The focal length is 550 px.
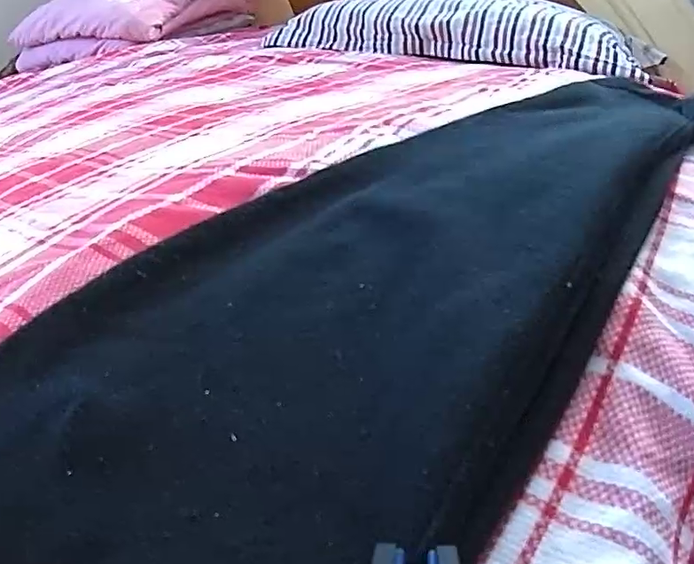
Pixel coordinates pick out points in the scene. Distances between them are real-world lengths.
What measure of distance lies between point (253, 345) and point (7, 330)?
11.1 cm

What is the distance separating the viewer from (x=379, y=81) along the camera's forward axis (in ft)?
1.995

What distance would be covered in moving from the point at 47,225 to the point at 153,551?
237 millimetres

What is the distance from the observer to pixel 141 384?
15.6 centimetres

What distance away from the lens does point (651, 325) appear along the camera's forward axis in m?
0.177

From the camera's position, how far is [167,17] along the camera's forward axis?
1074mm

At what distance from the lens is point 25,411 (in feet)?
0.465

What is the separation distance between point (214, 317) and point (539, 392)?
110mm

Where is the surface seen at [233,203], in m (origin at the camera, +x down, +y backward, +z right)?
(-0.042, -0.275, -0.058)

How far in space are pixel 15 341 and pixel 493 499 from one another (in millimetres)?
162

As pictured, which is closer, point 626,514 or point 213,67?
point 626,514

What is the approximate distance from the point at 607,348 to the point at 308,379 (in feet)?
0.339

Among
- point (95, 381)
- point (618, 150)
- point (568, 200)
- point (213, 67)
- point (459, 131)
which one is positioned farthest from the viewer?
point (213, 67)

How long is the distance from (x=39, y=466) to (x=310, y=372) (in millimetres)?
86

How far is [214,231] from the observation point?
0.217 meters

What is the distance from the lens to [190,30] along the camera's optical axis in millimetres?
1156

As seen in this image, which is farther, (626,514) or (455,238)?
(455,238)

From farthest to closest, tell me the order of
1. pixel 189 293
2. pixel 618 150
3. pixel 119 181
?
pixel 119 181
pixel 618 150
pixel 189 293

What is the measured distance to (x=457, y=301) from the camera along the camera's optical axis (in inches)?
7.15

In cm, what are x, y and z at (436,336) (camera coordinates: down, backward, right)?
(1.7, -17.0, 2.8)

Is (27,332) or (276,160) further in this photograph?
(276,160)

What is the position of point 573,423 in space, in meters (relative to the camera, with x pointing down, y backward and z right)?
(0.042, -0.156, 0.071)

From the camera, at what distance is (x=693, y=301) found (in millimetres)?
188
